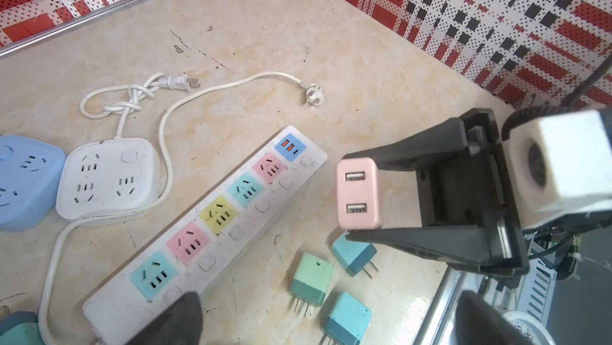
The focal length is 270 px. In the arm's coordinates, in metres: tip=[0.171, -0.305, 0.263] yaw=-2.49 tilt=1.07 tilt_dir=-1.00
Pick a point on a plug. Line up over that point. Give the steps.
Plug: pixel (359, 209)
Going straight down, the gripper lands at: (296, 339)
Error right in the image ≈ 0.024 m
Error up in the image ≈ 0.053 m
Image right, in the arm's axes = (cos(yaw), sin(yaw)) = (cos(-2.49), sin(-2.49)) = (-0.795, -0.606)
Image up, in the arm's axes = (-sin(yaw), cos(yaw)) = (0.606, -0.795)
Move = error right * image right + error up * image up = 0.024 * (-0.795, -0.606) + 0.053 * (0.606, -0.795) = (0.013, -0.057) m
New position = tip + move = (0.171, -0.305) + (0.013, -0.057) = (0.184, -0.362) m
Distance to move = sqrt(0.013^2 + (-0.057)^2) = 0.058 m
Lined up before the move (within 0.02 m)? 0.058 >= 0.02, so no
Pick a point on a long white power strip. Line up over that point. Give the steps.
Long white power strip: pixel (182, 264)
Going straight down, the gripper lands at: (296, 339)
Error right in the image ≈ -0.128 m
Error up in the image ≈ 0.064 m
Image right, in the arm's axes = (cos(yaw), sin(yaw)) = (cos(-2.49), sin(-2.49)) = (-0.795, -0.606)
Image up, in the arm's axes = (-sin(yaw), cos(yaw)) = (0.606, -0.795)
Move = error right * image right + error up * image up = -0.128 * (-0.795, -0.606) + 0.064 * (0.606, -0.795) = (0.141, 0.027) m
New position = tip + move = (0.171, -0.305) + (0.141, 0.027) = (0.312, -0.278) m
Distance to move = sqrt(0.141^2 + 0.027^2) = 0.144 m
Lined up before the move (within 0.02 m)? 0.144 >= 0.02, so no
